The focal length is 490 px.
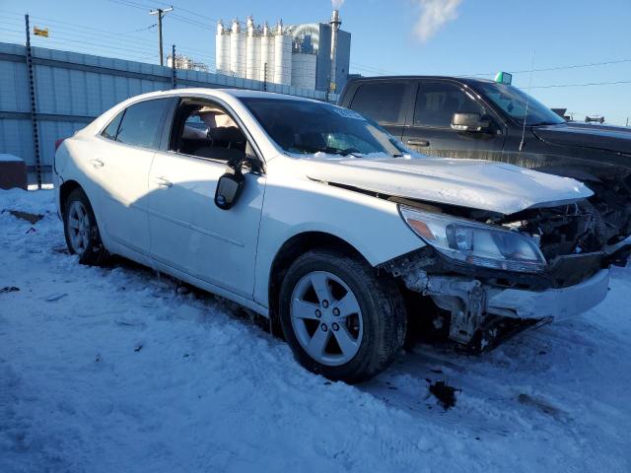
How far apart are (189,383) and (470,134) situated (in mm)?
4320

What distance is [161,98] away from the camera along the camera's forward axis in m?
4.12

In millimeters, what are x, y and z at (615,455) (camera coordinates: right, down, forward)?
(1408, 1029, 2281)

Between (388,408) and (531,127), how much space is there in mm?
3980

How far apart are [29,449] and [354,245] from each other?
174 centimetres

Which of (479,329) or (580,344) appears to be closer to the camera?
(479,329)

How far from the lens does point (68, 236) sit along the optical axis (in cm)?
492

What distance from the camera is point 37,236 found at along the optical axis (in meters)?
5.70

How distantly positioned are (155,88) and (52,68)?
287cm

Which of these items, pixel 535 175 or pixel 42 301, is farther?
pixel 42 301

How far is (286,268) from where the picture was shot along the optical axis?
10.0 feet

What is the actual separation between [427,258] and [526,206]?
542mm

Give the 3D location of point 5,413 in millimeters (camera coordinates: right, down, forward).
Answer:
(-1445, 825, 2268)

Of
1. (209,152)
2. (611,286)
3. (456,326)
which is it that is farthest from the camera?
(611,286)

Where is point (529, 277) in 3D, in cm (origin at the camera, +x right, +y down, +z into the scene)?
(104, 20, 236)

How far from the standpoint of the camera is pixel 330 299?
277cm

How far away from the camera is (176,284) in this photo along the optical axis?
4.27 m

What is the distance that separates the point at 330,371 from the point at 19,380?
167 cm

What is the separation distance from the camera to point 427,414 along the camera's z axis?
2.57 meters

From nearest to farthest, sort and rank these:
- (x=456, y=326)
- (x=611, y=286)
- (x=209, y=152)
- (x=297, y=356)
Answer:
(x=456, y=326), (x=297, y=356), (x=209, y=152), (x=611, y=286)

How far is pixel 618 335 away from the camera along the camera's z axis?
3654mm

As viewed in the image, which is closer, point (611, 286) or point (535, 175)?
point (535, 175)

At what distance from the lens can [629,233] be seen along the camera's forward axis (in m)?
4.73
